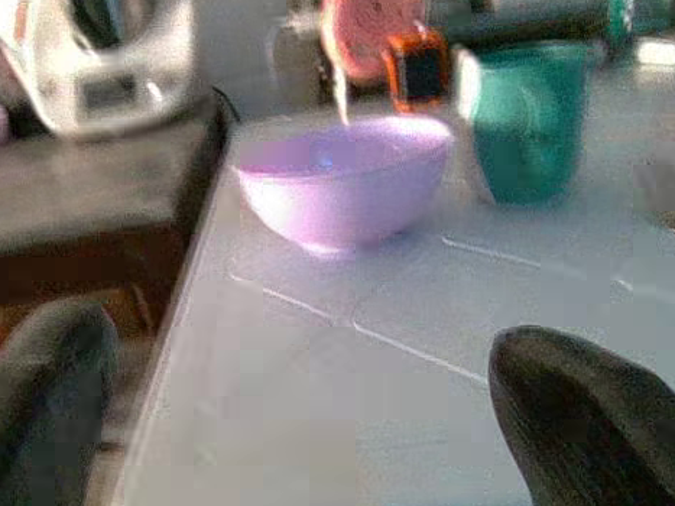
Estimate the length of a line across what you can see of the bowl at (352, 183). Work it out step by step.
True size ≈ 12.0 cm
Edges: (250, 207), (445, 163)
Size in pixels = √((445 − 250)² + (207 − 163)²) = 200 px
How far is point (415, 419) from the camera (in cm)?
22.6
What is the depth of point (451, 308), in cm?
29.4
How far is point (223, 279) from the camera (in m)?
0.374
